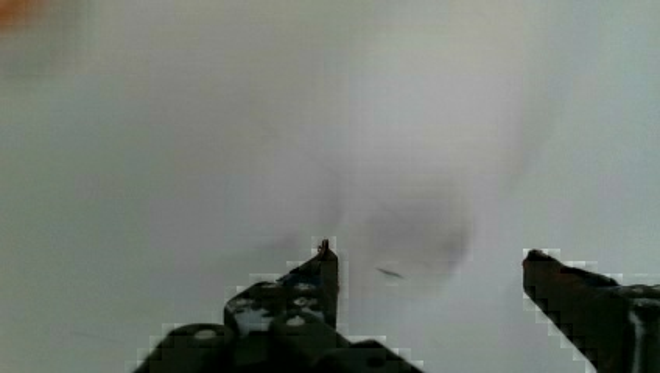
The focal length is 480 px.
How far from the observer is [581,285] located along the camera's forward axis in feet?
0.459

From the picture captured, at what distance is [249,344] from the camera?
0.343 ft

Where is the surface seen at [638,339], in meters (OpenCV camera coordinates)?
(0.072, 0.038, 0.115)

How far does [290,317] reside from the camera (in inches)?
4.18

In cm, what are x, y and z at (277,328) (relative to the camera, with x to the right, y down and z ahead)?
(-1.3, 3.1, 10.2)

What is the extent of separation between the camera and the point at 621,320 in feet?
0.396

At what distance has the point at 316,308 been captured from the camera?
4.56 inches

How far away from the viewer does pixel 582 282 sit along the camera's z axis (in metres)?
0.140

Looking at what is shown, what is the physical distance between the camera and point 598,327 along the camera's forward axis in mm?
131

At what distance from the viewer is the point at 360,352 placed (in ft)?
0.283

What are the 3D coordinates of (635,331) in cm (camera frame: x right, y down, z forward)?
(7.2, 3.6, 11.5)

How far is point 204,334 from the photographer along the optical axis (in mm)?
98

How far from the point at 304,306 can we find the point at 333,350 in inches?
1.03
